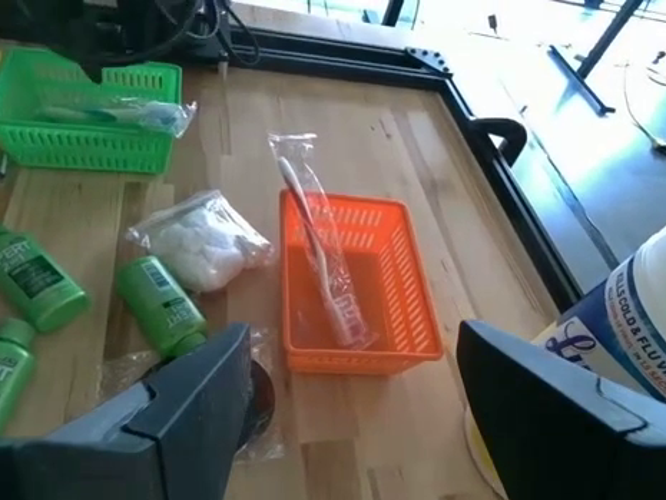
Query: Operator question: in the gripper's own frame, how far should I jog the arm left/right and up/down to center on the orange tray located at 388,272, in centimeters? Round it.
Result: 5 centimeters right / 10 centimeters down
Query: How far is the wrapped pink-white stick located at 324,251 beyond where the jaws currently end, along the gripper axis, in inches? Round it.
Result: 10 inches
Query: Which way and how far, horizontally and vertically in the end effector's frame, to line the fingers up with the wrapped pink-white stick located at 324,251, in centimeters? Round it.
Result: 1 centimeter left, 7 centimeters down
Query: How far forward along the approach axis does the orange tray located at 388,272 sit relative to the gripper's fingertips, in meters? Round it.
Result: 0.28 meters
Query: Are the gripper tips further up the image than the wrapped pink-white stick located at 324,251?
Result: no
